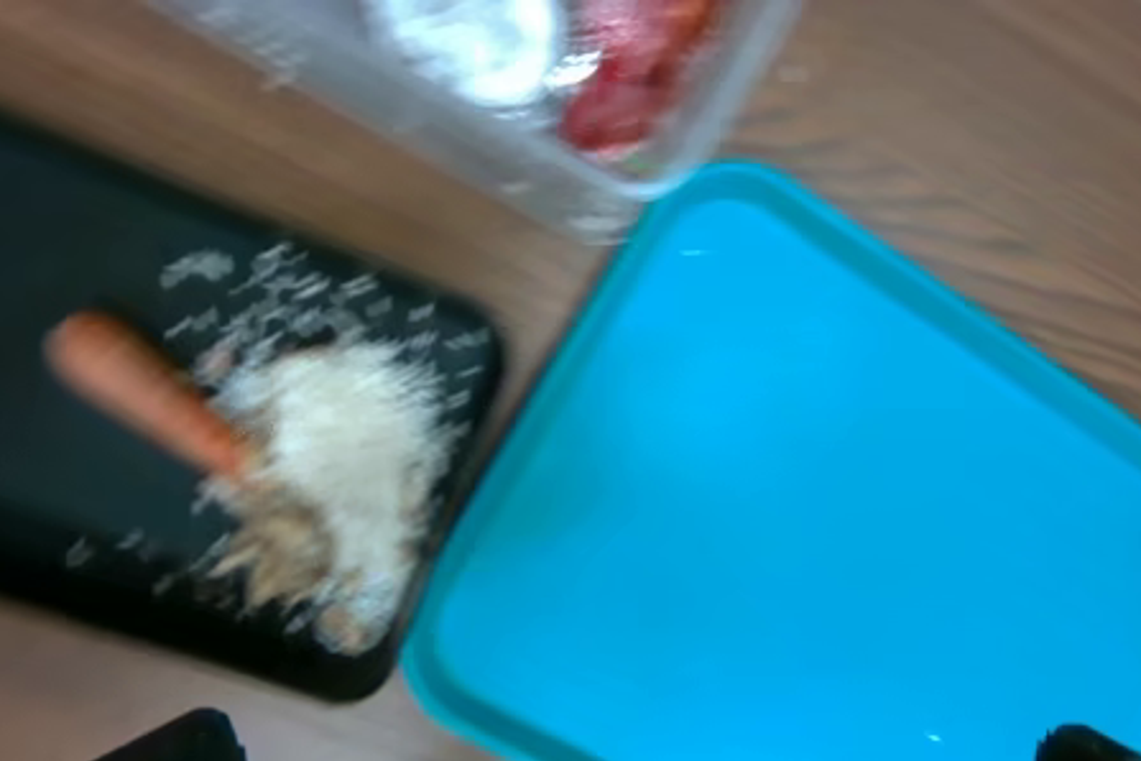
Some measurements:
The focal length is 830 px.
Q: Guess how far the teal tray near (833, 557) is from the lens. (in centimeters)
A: roughly 42 centimeters
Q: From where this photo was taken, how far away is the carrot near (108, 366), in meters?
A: roughly 0.34 meters
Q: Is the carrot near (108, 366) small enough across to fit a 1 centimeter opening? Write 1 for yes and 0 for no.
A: 0
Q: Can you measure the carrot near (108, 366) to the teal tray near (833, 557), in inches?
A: roughly 13 inches
